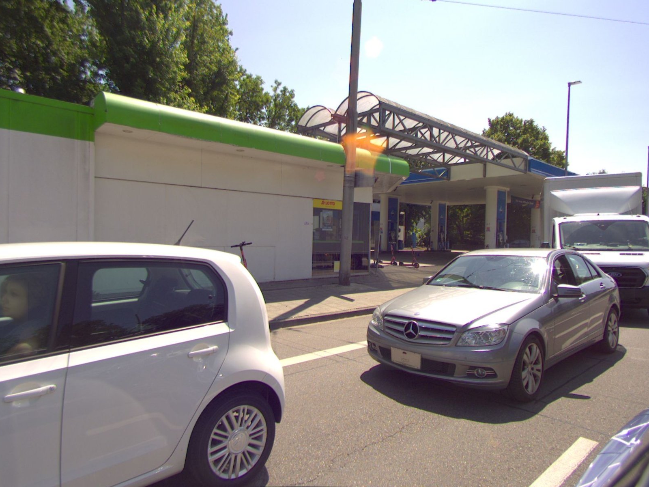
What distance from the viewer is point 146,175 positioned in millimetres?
8823

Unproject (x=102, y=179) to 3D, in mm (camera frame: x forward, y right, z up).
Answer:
(8238, -4701, 1292)

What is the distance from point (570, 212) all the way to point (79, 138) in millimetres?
11734

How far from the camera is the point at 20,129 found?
279 inches

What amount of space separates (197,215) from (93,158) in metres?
2.57

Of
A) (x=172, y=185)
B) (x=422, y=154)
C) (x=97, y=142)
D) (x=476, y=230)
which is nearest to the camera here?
(x=97, y=142)

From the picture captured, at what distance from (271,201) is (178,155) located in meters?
2.90

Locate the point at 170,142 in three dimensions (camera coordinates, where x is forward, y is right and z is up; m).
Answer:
(9.11, -3.56, 2.25)

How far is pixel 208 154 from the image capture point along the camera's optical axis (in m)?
9.86

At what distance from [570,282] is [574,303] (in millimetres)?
740

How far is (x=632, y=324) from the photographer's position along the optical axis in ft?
25.4

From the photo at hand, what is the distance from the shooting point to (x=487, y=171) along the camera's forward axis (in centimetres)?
2314

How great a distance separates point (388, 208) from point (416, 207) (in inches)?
748

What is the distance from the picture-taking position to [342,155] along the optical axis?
1138 cm

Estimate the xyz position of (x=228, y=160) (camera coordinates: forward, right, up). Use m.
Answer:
(10.23, -2.50, 2.05)

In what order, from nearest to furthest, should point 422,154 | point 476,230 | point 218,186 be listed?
1. point 218,186
2. point 422,154
3. point 476,230

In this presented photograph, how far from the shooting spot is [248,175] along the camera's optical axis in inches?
420

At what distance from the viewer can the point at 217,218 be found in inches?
398

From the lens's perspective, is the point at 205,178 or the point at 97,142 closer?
the point at 97,142

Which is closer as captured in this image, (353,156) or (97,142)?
(97,142)

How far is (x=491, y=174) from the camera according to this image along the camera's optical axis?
23022 millimetres

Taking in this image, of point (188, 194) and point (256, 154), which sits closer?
point (188, 194)

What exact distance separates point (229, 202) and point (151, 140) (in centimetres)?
239
